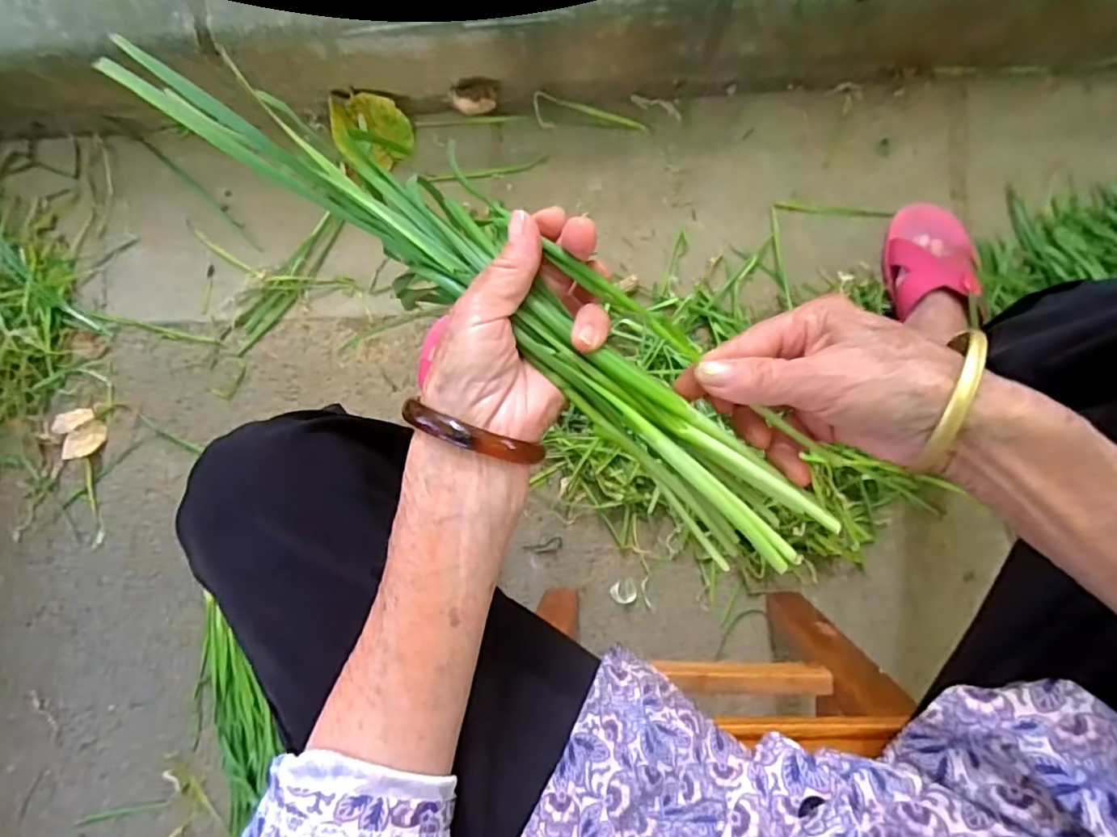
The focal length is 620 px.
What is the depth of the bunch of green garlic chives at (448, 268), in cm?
28.9
